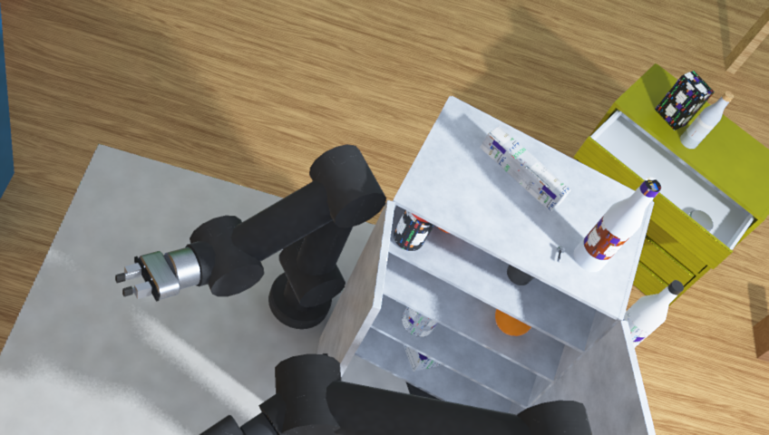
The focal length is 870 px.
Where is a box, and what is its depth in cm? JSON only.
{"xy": [524, 169], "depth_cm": 165.0}
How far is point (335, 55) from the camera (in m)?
3.513
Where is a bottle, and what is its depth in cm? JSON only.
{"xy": [615, 227], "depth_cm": 150.1}
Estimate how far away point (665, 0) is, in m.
4.410
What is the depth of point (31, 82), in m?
3.014
